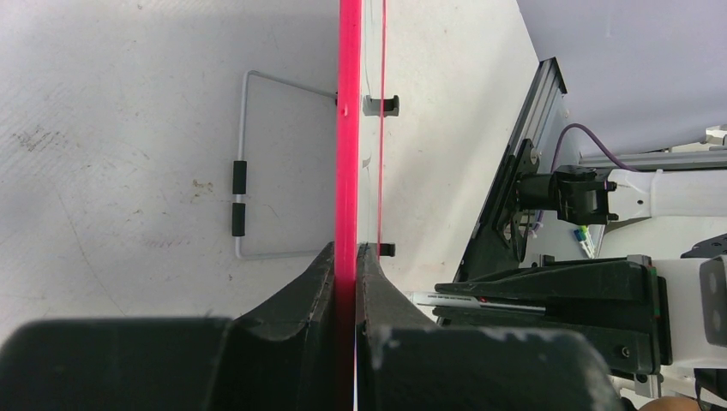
Prompt: How far away does pixel (587,262) sit from the point where this was shot? (Unit: cm) Reply in plain English.
Response: The distance between the camera and pixel (587,262) comes out to 24.1 cm.

Prompt: Compute the depth of pixel (686,116) in camera coordinates. (Unit: cm) Reply in plain English.
Response: Looking through the camera, pixel (686,116) is about 71.5 cm away.

Prompt: Pixel (326,156) from pixel (282,259), distance? (Unit: cm) Reply in plain English.
Response: The direct distance between pixel (326,156) and pixel (282,259) works out to 10.7 cm.

Prompt: Which object, pixel (615,46) or pixel (231,223), has more distance to the camera? Reply in plain English.
Response: As for pixel (615,46) and pixel (231,223), the farther away is pixel (615,46).

Prompt: What is the distance between the camera and pixel (392,110)? (Unit: cm) Reply in plain English.
Response: Pixel (392,110) is at a depth of 39.6 cm.

Prompt: Quick check: how far is pixel (231,223) from pixel (392,110)? (Unit: cm) Reply in plain English.
Response: In the real scene, pixel (231,223) and pixel (392,110) are separated by 20.6 cm, point to point.

Prompt: Please report the distance between the lens and pixel (282,259). (Unit: cm) Reply in plain English.
Response: From the lens, pixel (282,259) is about 33.0 cm away.

